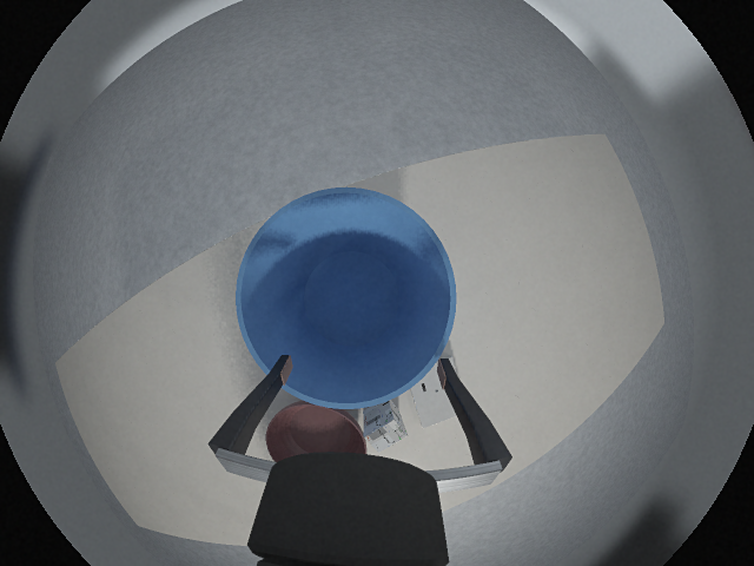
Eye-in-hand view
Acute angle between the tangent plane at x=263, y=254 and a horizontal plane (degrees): 84
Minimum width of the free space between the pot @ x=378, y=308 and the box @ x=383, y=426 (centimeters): 6.5
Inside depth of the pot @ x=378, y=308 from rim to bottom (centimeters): 14.4
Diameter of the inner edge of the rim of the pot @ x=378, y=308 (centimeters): 16.0
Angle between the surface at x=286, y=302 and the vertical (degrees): 8
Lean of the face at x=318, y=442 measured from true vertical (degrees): 90
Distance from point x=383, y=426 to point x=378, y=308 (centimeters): 14.7
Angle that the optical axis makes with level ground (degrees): 85
